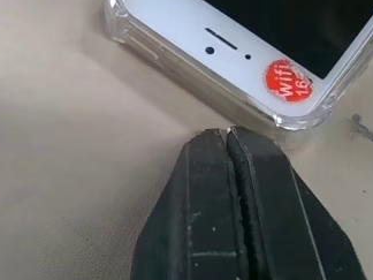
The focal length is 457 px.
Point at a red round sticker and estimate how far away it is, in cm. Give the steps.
Position in the image: (289, 83)
Edges: (268, 66), (304, 100)
Apparent size = √((304 − 268)² + (100 − 66)²) = 50 px
Real size ≈ 1.1 cm
Distance = focal length × real size ÷ apparent size = 457 × 1.1 ÷ 50 = 10.1 cm
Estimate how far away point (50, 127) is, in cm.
9.9
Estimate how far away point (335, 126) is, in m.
0.12
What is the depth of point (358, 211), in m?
0.11
